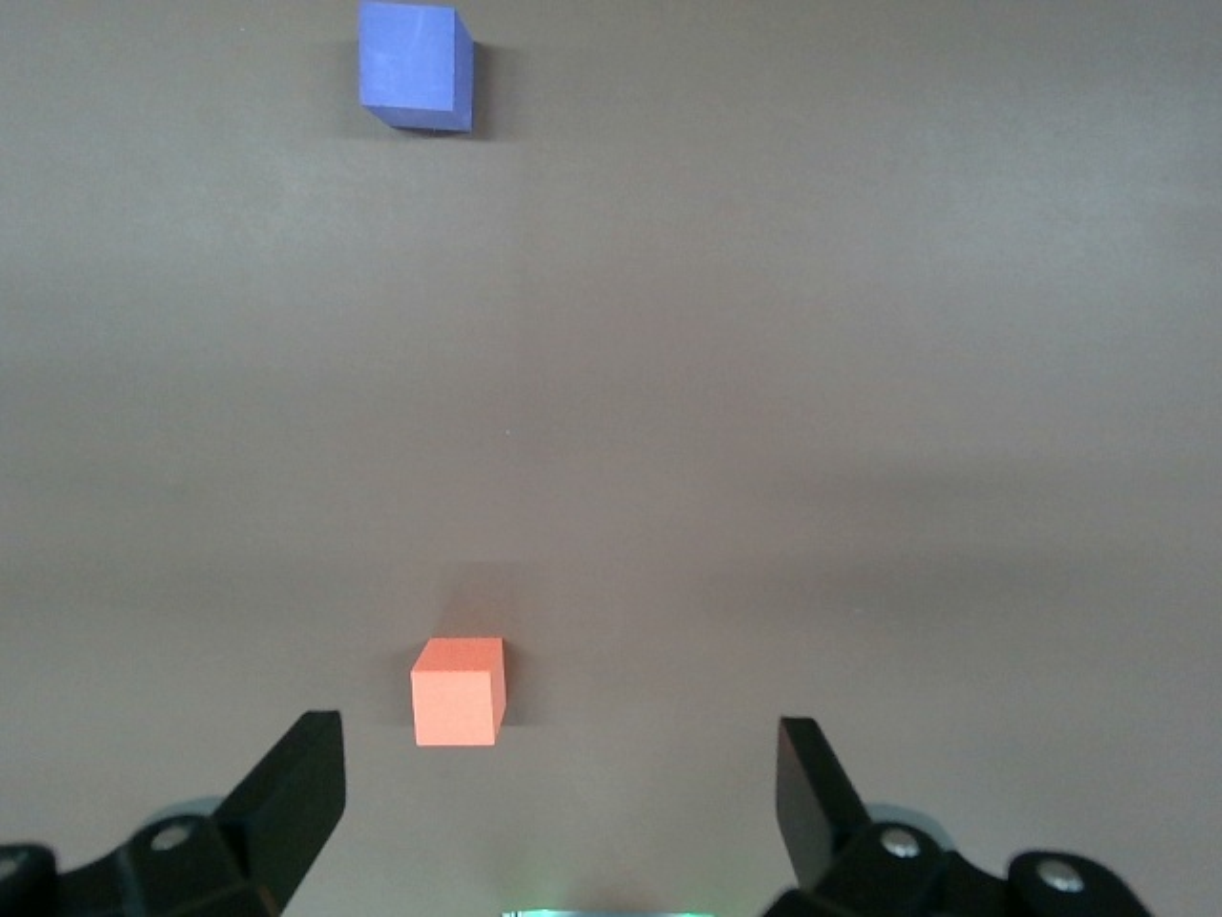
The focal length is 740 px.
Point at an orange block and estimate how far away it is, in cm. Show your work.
Location: (461, 669)
Opposite edges: (458, 639), (458, 744)
Size in pixels = 744 - 639 = 105 px
True size ≈ 8.1 cm
Depth = focal length * true size / size in pixels = 740 * 8.1 / 105 = 57.1 cm
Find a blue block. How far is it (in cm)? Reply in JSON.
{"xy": [417, 48], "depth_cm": 45.7}
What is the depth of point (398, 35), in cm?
45.6
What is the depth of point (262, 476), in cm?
57.7
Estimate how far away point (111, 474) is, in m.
0.576
